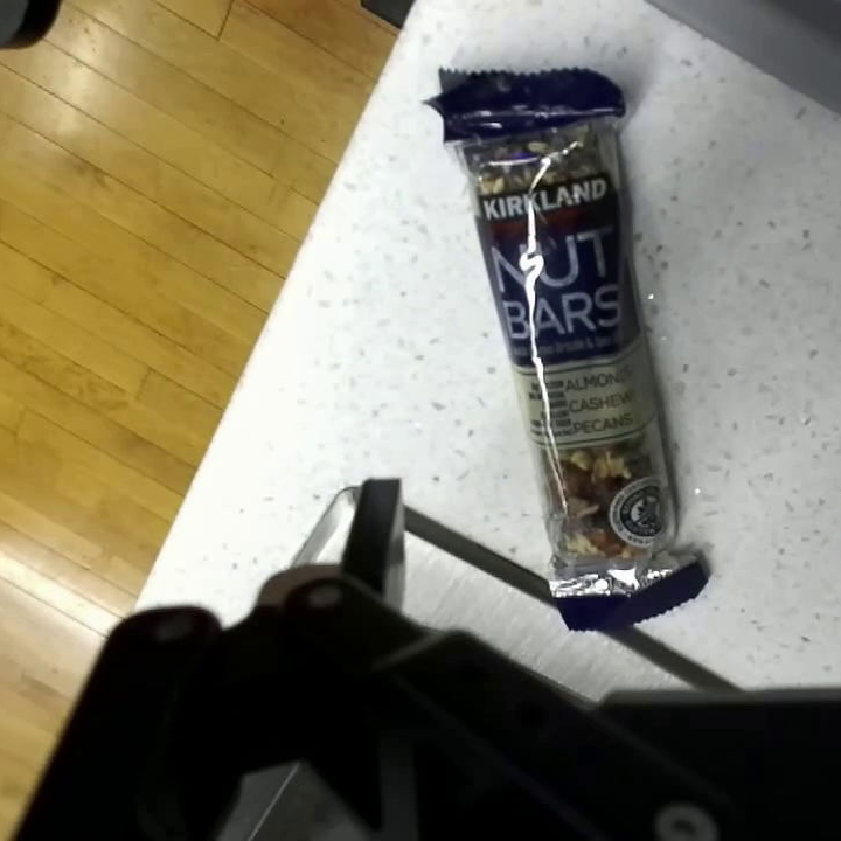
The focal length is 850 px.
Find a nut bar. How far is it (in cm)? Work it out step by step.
Pixel: (575, 352)
Edge pixels: (518, 72), (655, 616)
Span in the image = √((655 - 518)² + (616 - 72)²) = 561 px
Real span ≈ 15.5 cm
Distance from the camera = focal length · real span / span in the image = 850 · 15.5 / 561 = 23.5 cm
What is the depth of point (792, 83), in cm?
18.6
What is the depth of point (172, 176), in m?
1.179
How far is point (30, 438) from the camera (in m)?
1.411
